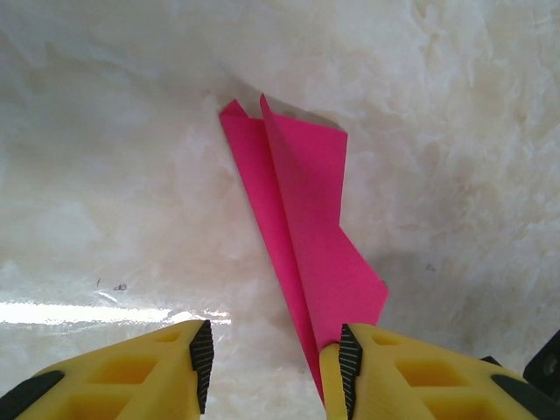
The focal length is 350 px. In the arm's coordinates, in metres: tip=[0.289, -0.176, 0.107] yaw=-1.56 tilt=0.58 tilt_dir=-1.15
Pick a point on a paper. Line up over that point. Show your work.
Paper: at (290, 159)
Spot straight below the gripper: (179, 243)
Error right in the picture: about 0.060 m
Error up in the picture: about 0.040 m
Picture right, in the arm's axes = (cos(yaw), sin(yaw)) = (cos(-1.56), sin(-1.56)) = (0.011, -1.000)
Picture up, in the arm's axes = (-sin(yaw), cos(yaw)) = (1.000, 0.011)
Move = error right * picture right + error up * picture up = 0.060 * (0.011, -1.000) + 0.040 * (1.000, 0.011) = (0.041, -0.060) m
Goal = tip + move = (0.289, -0.176) + (0.041, -0.060) = (0.330, -0.236) m
Length of the move = sqrt(0.041^2 + (-0.060)^2) = 0.073 m
Lined up before moving (within 0.02 m)? 0.073 >= 0.02, so no
